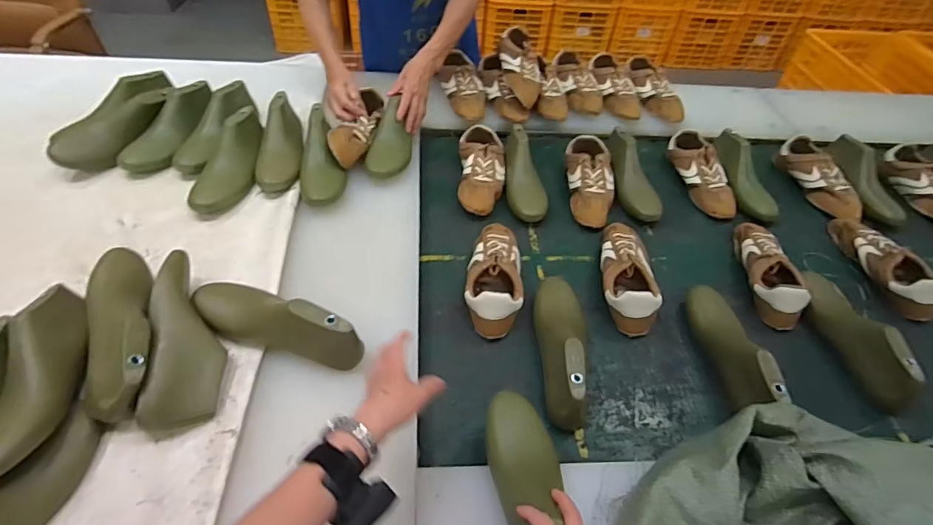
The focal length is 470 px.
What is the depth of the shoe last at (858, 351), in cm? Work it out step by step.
Edges: (805, 271), (908, 406)
Real span ≈ 29.7 cm
Apparent span = √((908 − 805)² + (406 − 271)²) = 170 px
Distance from the camera = focal length × real span ÷ apparent span = 470 × 29.7 ÷ 170 = 82.1 cm
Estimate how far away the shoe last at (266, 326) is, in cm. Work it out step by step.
Edges: (191, 299), (363, 346)
Real span ≈ 26.1 cm
Apparent span = √((363 − 191)² + (346 − 299)²) = 178 px
Distance from the camera = focal length × real span ÷ apparent span = 470 × 26.1 ÷ 178 = 68.9 cm
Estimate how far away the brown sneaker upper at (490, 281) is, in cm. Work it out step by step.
Edges: (487, 224), (496, 340)
Real span ≈ 21.2 cm
Apparent span = √((496 − 487)² + (340 − 224)²) = 116 px
Distance from the camera = focal length × real span ÷ apparent span = 470 × 21.2 ÷ 116 = 85.9 cm
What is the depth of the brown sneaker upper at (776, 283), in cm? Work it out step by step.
Edges: (748, 222), (791, 330)
Real span ≈ 23.0 cm
Apparent span = √((791 − 748)² + (330 − 222)²) = 116 px
Distance from the camera = focal length × real span ÷ apparent span = 470 × 23.0 ÷ 116 = 93.2 cm
